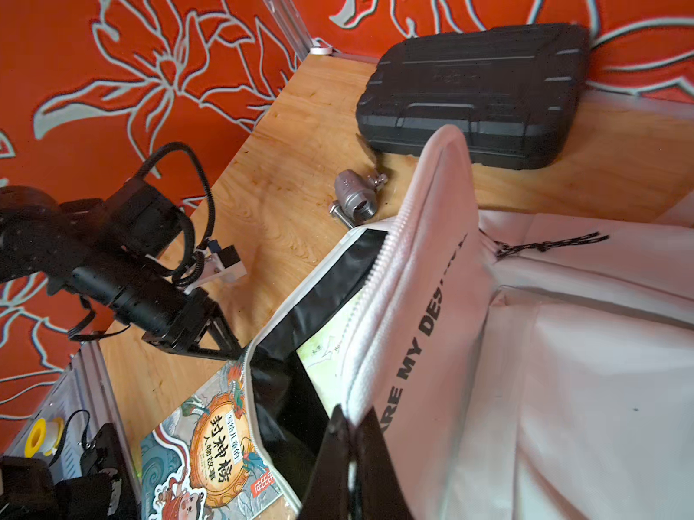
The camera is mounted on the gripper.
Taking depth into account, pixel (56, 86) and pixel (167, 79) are 15.3 cm apart.
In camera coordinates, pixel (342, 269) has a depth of 35.8 cm.
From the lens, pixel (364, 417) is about 8.4 cm away.
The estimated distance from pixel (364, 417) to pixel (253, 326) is 37.8 cm.
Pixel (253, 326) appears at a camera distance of 43.1 cm.
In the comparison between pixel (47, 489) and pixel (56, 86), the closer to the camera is pixel (47, 489).
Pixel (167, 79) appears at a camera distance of 52.1 cm.
